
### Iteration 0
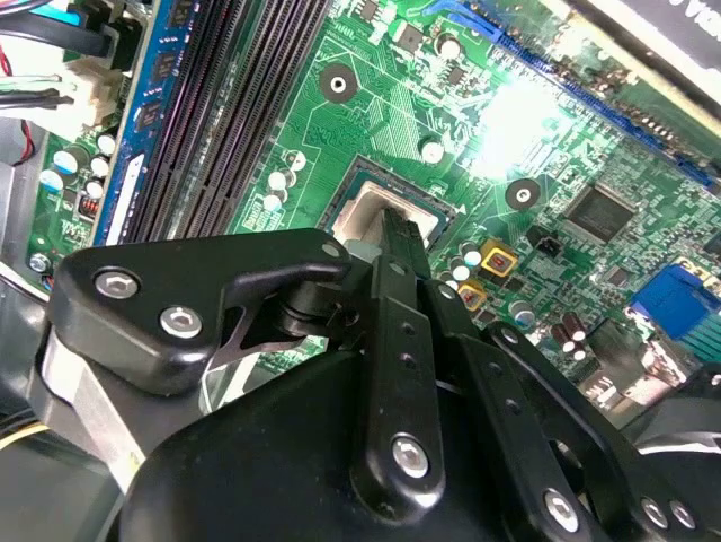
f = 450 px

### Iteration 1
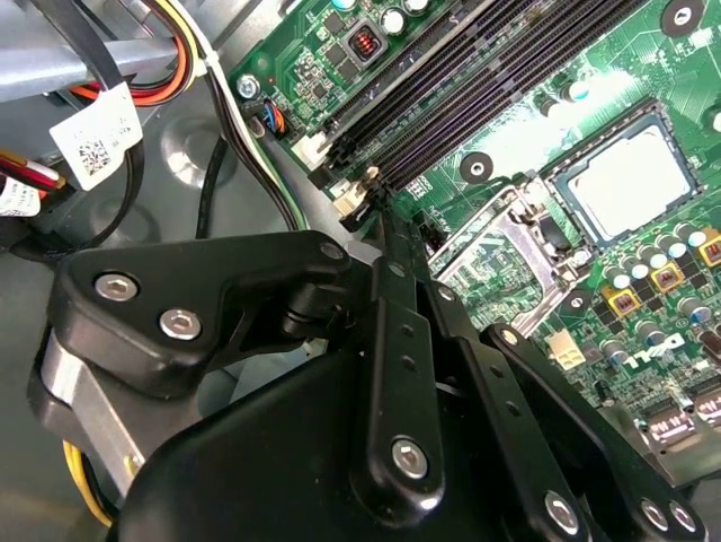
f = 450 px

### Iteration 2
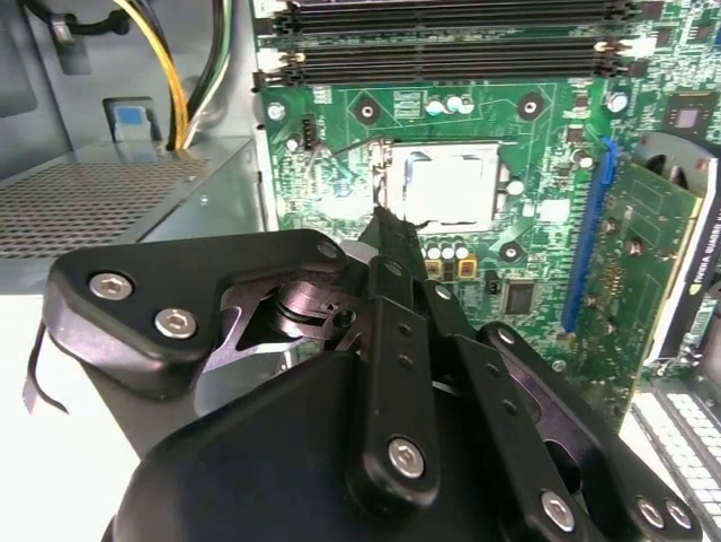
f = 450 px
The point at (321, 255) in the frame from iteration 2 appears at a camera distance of 111 mm.
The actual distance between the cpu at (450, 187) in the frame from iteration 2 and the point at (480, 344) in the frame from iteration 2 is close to 132 mm.
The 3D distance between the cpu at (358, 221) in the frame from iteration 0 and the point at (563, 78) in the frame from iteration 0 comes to 78 mm.
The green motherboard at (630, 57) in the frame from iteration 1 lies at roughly 143 mm from the camera.
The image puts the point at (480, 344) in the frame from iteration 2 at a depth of 103 mm.
